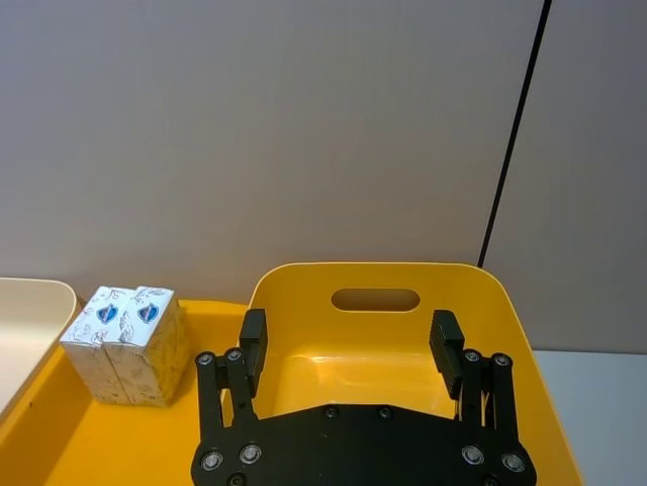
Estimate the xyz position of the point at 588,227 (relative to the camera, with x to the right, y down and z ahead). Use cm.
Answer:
(20.4, -1.2, 30.4)

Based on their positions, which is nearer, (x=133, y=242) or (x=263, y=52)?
(x=263, y=52)

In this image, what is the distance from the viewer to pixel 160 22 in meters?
0.239

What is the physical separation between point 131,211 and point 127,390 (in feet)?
0.523

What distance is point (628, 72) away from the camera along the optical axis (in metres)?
0.231

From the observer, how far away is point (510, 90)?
9.65 inches

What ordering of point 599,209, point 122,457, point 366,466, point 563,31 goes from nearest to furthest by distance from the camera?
point 366,466 < point 563,31 < point 599,209 < point 122,457

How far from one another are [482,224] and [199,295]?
274 mm

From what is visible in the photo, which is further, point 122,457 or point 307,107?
point 122,457

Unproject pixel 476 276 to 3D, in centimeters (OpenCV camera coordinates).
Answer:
(12.8, 2.9, 33.6)

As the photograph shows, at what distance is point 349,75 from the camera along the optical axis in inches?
9.80

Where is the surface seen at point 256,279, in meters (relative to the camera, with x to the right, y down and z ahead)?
(-0.065, 0.035, 0.378)

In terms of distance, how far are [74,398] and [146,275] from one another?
4.86 inches

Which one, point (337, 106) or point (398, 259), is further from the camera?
point (398, 259)

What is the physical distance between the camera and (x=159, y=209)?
0.335m

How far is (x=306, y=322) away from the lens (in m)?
0.383

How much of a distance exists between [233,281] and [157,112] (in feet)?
0.555

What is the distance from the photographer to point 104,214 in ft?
1.134

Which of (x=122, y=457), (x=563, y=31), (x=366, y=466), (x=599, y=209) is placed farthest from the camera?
(x=122, y=457)

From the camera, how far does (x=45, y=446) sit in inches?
12.74

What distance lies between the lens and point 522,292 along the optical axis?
35.6 cm

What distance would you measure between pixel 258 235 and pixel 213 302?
0.291 feet

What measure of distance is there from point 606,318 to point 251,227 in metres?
0.335
